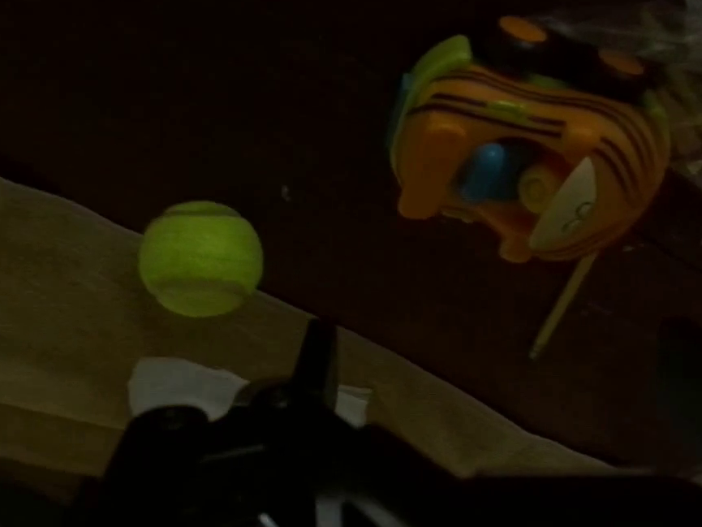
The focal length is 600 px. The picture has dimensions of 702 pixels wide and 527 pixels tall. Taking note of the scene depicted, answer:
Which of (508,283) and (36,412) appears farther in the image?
(36,412)

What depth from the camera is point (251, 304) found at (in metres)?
0.383

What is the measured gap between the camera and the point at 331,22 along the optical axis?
0.257 meters

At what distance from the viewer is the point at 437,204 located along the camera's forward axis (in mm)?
237

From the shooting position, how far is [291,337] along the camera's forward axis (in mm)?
397

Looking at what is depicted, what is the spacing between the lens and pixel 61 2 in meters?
0.270

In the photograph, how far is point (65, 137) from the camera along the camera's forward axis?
324mm

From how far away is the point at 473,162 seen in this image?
8.99 inches

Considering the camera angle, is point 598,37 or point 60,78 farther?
point 60,78

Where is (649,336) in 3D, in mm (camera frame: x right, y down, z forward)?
(189, 46, 365)

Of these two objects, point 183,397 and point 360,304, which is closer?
point 360,304

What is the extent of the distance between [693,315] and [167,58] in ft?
1.066

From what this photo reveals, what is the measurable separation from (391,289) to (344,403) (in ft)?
0.333

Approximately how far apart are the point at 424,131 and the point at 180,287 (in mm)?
147

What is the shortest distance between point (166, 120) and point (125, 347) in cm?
18.9

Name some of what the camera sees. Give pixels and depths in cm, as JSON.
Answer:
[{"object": "tennis ball", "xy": [201, 258], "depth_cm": 29.2}, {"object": "tan cloth", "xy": [60, 248], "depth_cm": 37.0}, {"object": "orange toy car", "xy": [530, 104], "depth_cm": 22.3}, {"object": "thin stick", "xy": [562, 308], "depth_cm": 35.8}]

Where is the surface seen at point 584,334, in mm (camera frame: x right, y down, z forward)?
(149, 45, 372)

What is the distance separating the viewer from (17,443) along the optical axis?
0.548 meters
